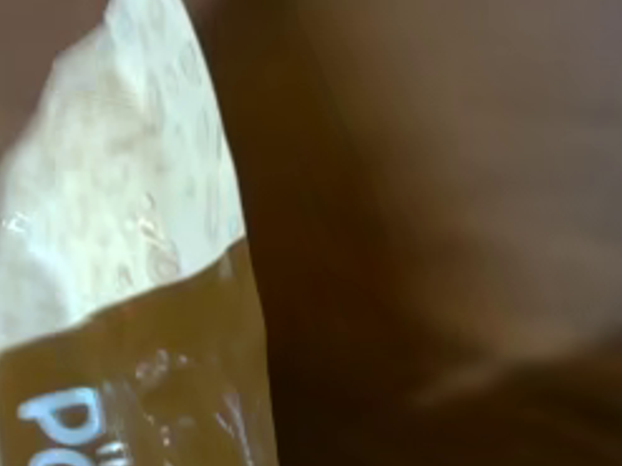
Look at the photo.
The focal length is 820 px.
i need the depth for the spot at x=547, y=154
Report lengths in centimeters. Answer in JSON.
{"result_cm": 10.8}
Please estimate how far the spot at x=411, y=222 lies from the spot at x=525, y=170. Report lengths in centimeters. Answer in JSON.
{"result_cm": 2.1}
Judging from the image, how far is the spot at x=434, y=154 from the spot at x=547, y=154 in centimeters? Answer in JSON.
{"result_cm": 1.7}
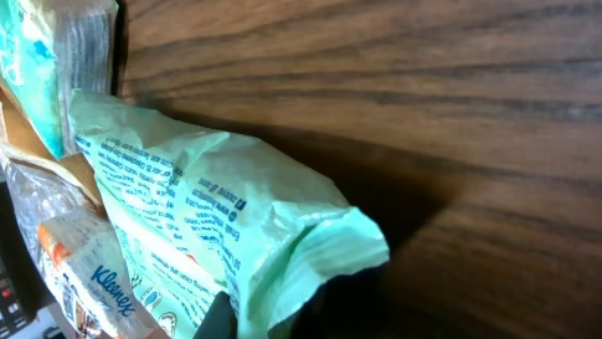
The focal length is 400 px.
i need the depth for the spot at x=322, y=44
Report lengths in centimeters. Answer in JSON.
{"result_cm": 7.7}
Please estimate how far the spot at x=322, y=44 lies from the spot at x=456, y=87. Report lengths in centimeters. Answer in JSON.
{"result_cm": 2.7}
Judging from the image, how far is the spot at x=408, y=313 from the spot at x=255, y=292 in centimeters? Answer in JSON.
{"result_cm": 3.4}
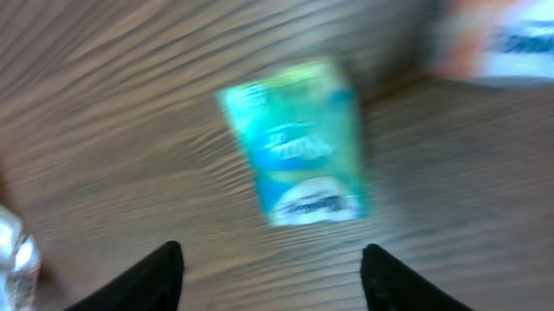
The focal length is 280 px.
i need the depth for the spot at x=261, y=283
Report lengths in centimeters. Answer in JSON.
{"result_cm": 20.1}
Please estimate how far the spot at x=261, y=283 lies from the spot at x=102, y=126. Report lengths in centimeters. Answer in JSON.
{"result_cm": 15.2}
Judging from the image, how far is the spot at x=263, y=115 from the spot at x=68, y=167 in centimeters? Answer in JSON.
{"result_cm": 17.1}
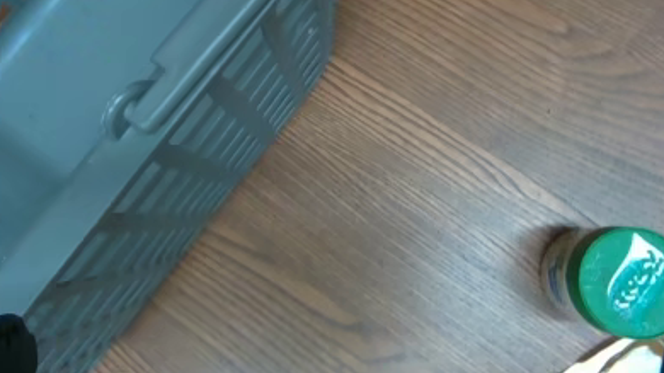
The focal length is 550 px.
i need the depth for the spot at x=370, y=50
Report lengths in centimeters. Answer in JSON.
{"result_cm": 44.5}
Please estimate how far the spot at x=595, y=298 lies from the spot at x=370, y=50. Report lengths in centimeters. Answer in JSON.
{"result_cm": 24.5}
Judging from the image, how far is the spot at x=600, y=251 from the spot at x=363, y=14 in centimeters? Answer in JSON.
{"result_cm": 25.3}
